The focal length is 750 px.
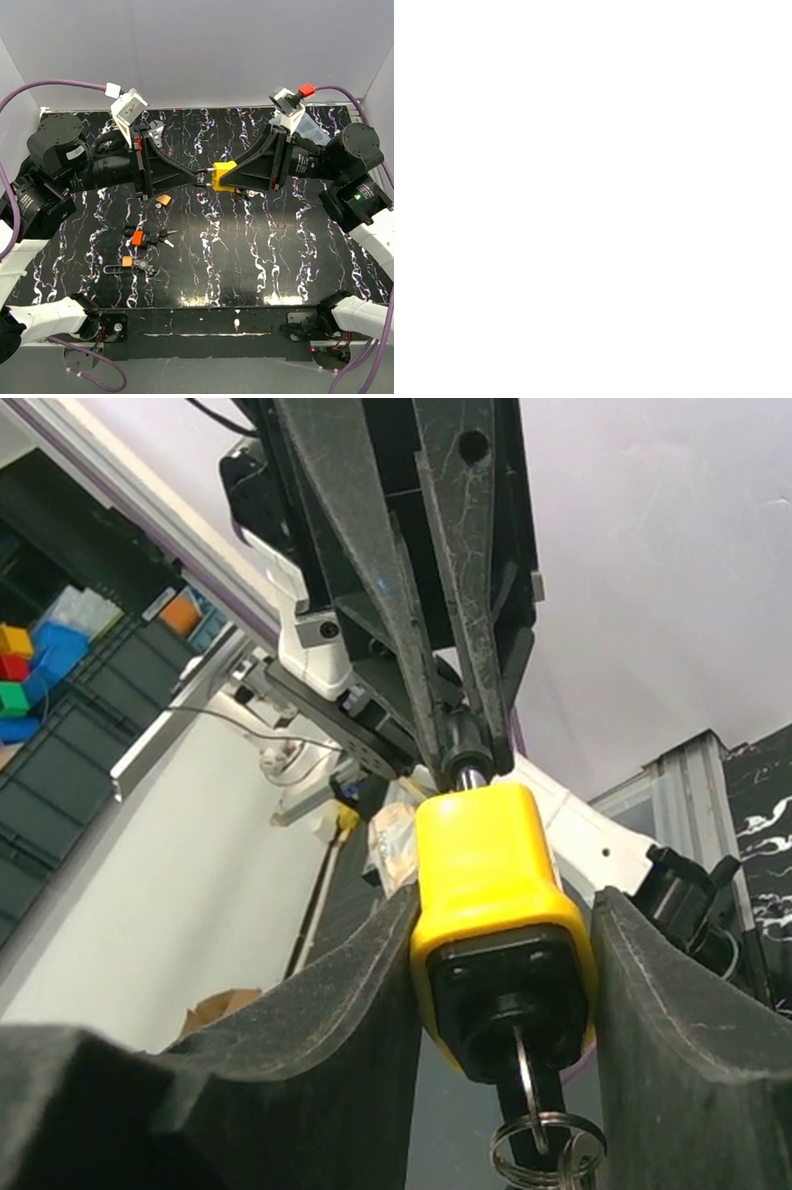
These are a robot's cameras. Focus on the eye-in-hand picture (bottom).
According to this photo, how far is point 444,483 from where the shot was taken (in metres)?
0.185

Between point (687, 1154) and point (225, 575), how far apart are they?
78.3cm

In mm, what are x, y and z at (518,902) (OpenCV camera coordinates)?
(19, 16, 113)

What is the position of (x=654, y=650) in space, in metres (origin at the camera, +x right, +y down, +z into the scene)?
(0.283, -0.157, 0.789)

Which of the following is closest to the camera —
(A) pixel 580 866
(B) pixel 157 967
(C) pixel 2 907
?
(A) pixel 580 866

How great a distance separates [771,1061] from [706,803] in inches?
30.76

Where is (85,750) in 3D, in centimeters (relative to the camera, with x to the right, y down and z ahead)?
(-100.9, -14.5, 267.7)

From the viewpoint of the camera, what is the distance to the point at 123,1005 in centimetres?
236.4

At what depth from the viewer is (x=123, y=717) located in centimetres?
284.2

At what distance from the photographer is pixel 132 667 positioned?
9.751 feet

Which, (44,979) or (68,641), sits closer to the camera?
(44,979)

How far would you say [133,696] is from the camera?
2.918 metres

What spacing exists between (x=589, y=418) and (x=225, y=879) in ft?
7.935

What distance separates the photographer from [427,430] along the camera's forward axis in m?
0.185

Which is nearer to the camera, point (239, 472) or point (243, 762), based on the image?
point (239, 472)

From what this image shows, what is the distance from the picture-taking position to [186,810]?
2867 mm

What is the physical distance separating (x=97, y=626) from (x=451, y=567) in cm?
308.7

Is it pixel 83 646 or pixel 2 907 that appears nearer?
pixel 2 907

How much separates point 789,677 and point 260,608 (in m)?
0.571

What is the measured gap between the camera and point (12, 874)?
2.306 metres

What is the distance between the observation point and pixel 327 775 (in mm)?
1523

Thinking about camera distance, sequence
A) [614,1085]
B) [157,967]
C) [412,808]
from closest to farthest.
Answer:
[614,1085] < [412,808] < [157,967]

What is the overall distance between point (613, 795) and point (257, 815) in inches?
92.23
